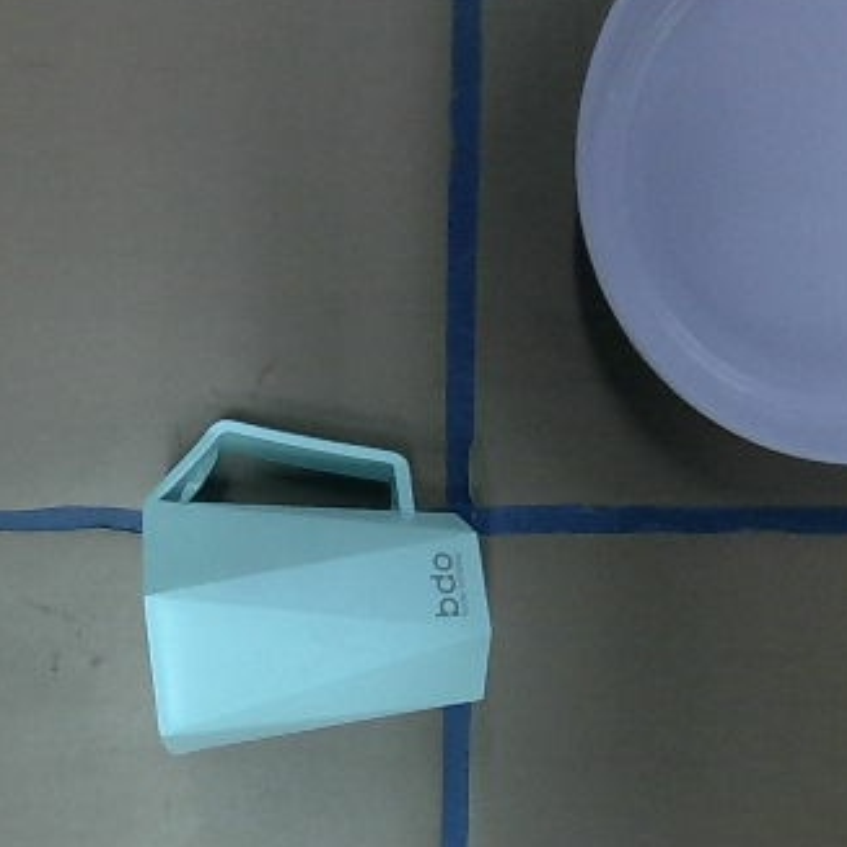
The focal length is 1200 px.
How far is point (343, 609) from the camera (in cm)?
36.7
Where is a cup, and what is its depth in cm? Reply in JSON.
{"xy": [304, 648], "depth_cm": 36.7}
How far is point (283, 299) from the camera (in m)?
0.419
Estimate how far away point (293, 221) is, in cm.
41.4
